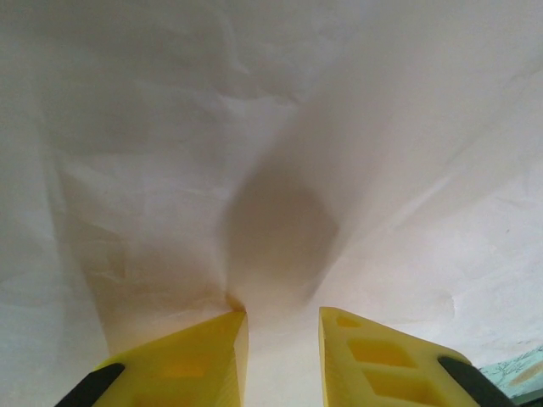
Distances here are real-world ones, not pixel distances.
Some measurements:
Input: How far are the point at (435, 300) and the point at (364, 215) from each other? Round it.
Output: The real-world distance between the point at (435, 300) and the point at (364, 215) is approximately 7 cm.
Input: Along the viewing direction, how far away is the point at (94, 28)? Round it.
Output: The point at (94, 28) sits 4 cm from the camera.
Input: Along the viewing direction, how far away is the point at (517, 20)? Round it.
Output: The estimated depth of the point at (517, 20) from the camera is 7 cm.
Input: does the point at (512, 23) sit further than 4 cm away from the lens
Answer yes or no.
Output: yes
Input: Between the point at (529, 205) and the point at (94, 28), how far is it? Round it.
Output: The point at (94, 28) and the point at (529, 205) sit about 13 cm from each other.
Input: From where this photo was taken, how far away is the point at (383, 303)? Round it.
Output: The depth of the point at (383, 303) is 12 cm.
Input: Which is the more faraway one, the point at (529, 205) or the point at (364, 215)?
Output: Between the point at (529, 205) and the point at (364, 215), the one lying at greater depth is the point at (529, 205).
